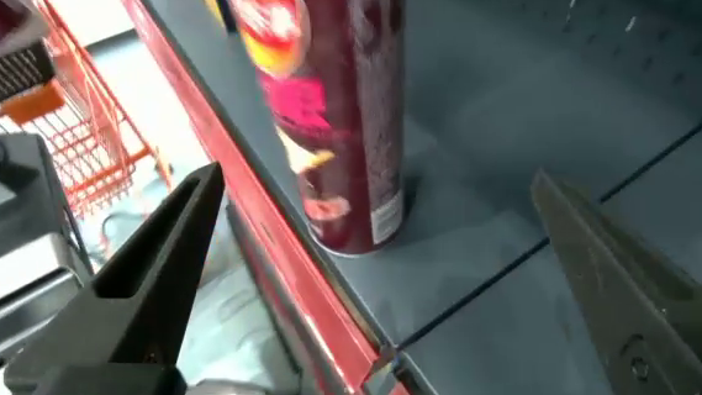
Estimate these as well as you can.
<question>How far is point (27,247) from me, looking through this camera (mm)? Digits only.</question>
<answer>401</answer>
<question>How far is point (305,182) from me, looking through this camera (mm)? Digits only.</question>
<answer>212</answer>
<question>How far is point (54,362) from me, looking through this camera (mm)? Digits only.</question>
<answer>63</answer>
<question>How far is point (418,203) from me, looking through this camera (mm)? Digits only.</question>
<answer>288</answer>
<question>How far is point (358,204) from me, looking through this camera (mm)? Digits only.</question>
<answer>216</answer>
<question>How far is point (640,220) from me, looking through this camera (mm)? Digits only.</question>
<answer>267</answer>
